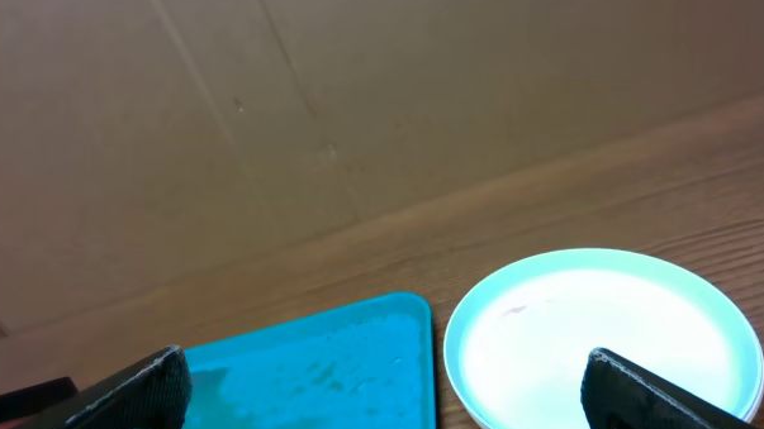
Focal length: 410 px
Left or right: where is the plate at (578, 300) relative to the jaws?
right
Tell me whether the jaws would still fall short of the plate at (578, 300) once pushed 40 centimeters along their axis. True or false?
false
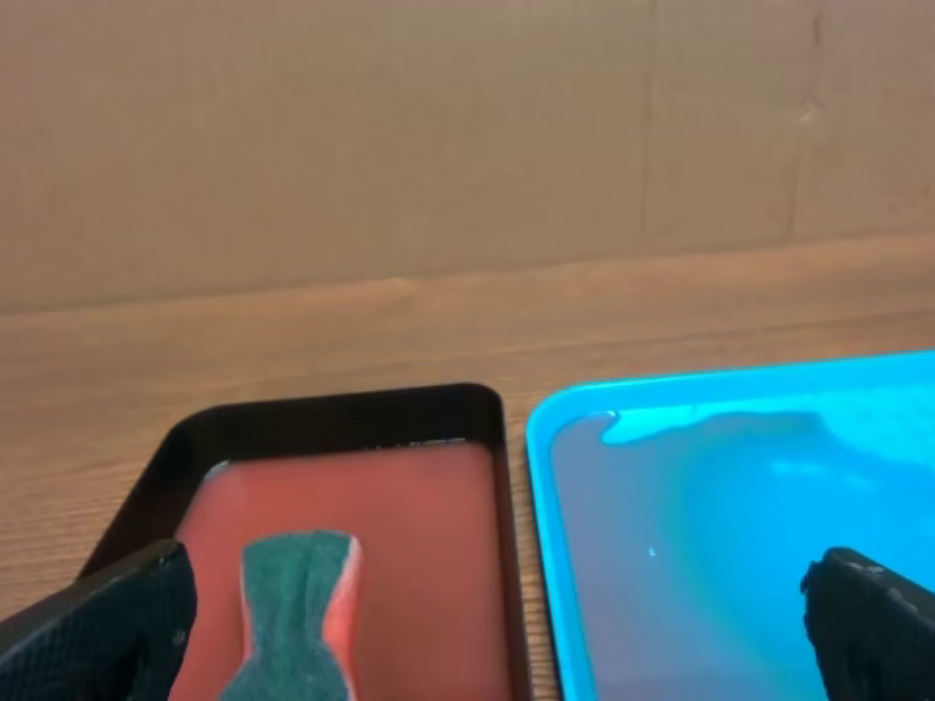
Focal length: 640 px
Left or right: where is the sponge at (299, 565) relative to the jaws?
left
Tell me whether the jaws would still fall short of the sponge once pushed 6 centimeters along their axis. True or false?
true
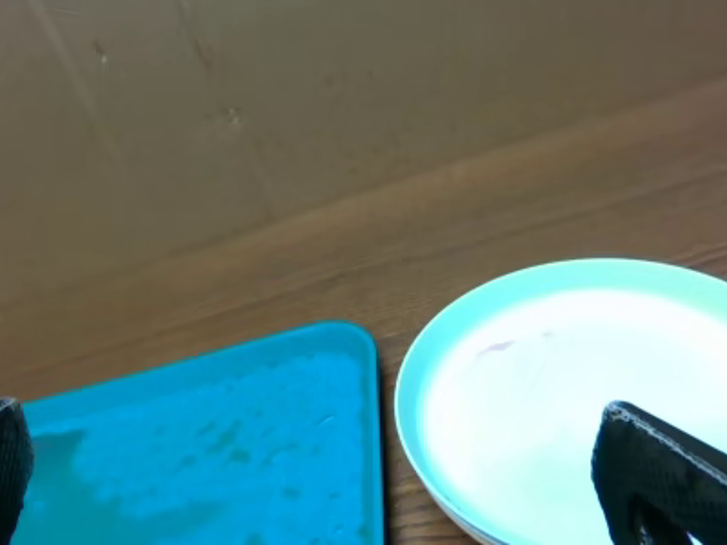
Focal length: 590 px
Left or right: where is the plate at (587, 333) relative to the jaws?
right
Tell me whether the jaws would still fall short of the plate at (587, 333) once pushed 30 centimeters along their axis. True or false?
false
